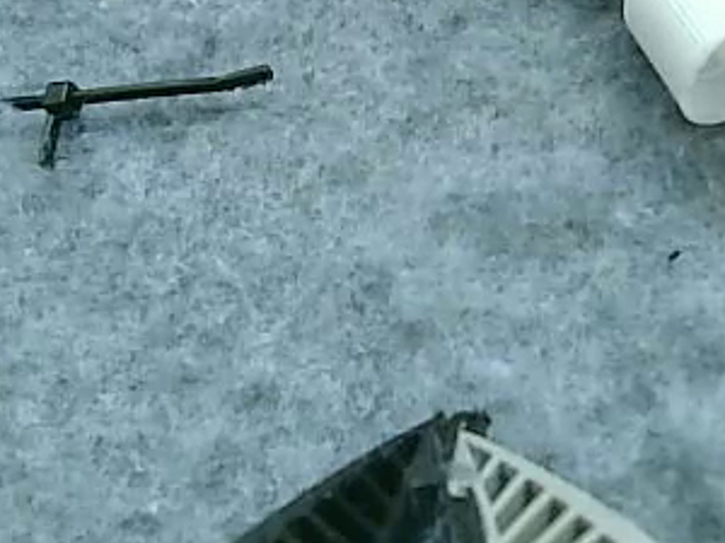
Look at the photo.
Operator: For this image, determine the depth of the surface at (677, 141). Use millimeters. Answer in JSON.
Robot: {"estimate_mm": 148}
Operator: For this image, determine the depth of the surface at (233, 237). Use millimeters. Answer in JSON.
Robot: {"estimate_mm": 164}
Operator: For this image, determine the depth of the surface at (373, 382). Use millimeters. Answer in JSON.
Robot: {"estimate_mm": 151}
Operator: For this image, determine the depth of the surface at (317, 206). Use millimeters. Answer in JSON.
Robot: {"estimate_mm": 162}
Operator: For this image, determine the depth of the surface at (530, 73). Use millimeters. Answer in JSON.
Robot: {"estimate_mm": 158}
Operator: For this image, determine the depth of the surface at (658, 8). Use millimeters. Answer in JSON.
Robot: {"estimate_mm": 140}
